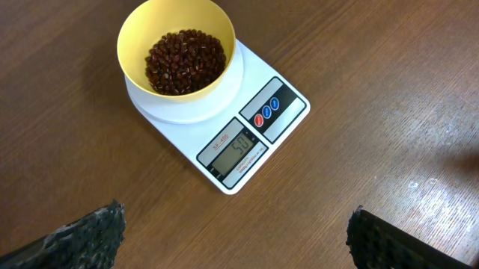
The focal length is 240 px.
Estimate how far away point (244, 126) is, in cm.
29.0
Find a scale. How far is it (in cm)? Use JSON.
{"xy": [227, 129], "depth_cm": 28.8}
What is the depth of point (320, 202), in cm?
28.9
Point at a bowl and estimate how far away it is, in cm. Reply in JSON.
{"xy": [162, 17], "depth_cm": 27.4}
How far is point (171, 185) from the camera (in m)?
0.294
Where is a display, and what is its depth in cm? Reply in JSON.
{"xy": [240, 146], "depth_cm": 28.7}
